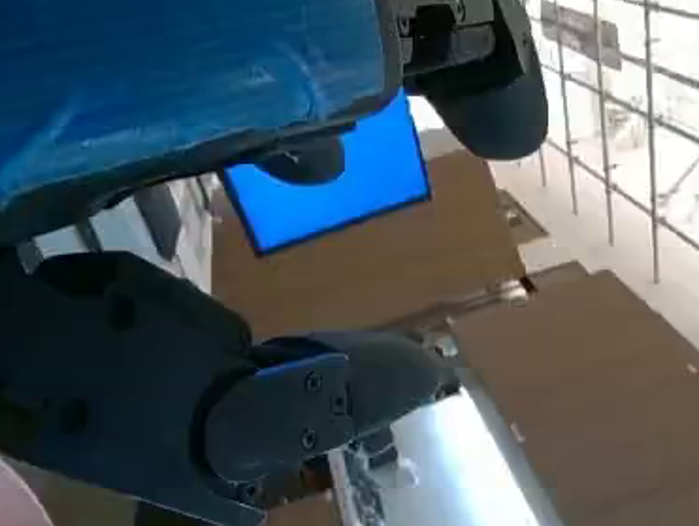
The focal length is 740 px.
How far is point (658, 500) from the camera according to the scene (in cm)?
224.3

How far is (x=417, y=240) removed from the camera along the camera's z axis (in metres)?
2.303

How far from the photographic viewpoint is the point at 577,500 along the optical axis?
7.645ft

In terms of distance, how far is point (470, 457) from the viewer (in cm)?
280.7

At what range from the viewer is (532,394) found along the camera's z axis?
2.783m

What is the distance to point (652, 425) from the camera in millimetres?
2510

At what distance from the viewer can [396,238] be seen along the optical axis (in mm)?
2299

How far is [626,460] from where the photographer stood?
240.5 cm

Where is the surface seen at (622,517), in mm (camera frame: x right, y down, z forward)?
(862, 802, 2226)

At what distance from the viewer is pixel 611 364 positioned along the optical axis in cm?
280.9
